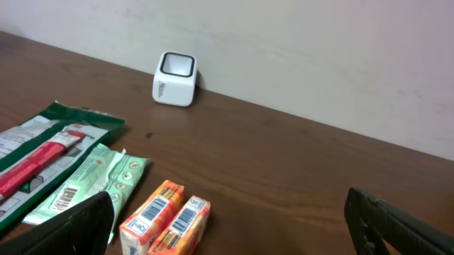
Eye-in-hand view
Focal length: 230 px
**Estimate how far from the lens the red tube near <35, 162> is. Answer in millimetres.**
270 millimetres.

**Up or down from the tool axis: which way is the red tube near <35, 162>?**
Down.

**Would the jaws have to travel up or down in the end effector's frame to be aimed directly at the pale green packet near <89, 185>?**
Down.

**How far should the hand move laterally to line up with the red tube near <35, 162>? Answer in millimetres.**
Left by 225 millimetres.

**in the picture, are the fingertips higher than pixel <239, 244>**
Yes.

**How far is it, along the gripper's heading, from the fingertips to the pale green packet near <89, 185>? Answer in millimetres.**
133 millimetres.

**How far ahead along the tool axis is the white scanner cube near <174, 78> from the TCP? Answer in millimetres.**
415 millimetres.

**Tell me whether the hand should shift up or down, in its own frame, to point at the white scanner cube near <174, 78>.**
Down.

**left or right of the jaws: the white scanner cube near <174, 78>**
Left.

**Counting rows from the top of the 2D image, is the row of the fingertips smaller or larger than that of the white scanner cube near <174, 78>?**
Larger.

